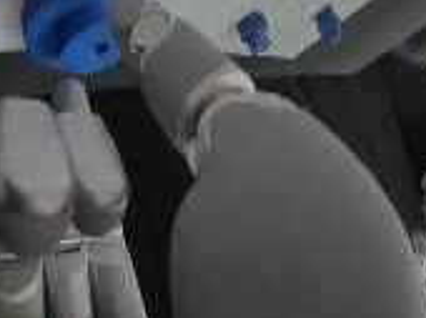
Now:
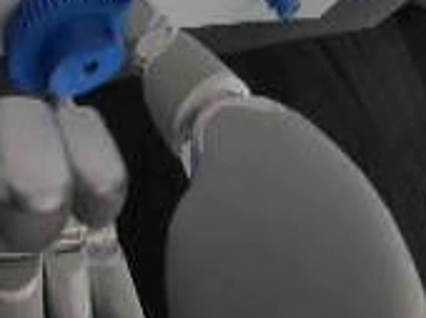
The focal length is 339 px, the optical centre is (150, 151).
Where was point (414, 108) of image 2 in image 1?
[389, 158]
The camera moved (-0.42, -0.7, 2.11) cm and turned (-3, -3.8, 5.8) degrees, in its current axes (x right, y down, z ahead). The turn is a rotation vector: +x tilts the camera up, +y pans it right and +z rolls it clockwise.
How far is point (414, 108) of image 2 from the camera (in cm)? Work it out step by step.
Match in image 1: (389, 158)
Lens distortion: too large to triangulate
Depth ≈ 176.9 cm
